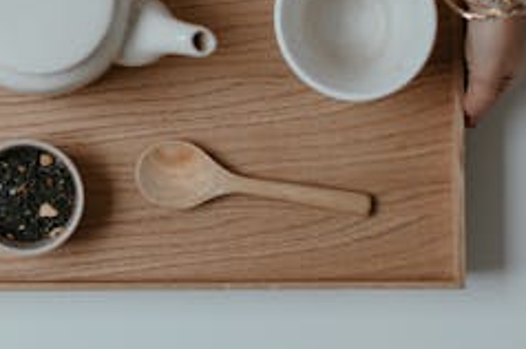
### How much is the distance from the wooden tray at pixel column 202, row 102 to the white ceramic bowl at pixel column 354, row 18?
Around 0.106 m, point to point.

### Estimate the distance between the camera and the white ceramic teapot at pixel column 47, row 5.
I'd say 1.002 m.

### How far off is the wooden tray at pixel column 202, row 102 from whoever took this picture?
1.055 m.

